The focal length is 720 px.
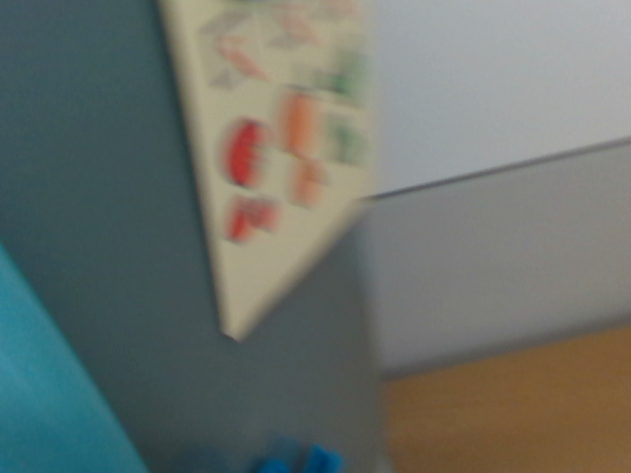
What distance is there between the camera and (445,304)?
1.666 feet

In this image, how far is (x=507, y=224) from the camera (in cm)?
46.9

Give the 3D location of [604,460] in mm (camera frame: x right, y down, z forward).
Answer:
(177, 138, 445)

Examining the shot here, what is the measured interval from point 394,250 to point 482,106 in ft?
0.357

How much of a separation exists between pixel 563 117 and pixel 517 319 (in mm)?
164

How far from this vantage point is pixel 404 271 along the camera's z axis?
48.2 cm

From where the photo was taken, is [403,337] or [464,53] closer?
[464,53]

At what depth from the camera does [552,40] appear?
1.285 feet

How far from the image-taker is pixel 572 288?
51.7 centimetres

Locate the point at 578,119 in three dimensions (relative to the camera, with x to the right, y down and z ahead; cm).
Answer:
(15.2, -6.8, 42.6)

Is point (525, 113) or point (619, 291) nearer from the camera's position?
point (525, 113)

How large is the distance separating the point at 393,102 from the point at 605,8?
0.117 meters

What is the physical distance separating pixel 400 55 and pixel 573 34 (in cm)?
9.3

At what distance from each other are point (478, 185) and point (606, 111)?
0.269 feet

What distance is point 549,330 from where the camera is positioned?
1.765 feet

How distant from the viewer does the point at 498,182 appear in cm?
44.8

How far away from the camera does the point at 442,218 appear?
0.459 m

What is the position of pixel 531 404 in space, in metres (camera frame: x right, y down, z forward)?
(0.144, 0.112, 0.483)

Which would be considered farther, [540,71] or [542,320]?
[542,320]

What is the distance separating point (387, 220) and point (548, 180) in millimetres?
101

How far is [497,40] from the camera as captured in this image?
1.275ft
